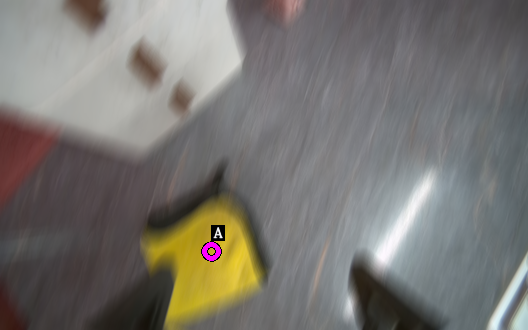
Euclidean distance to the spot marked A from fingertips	203 millimeters.
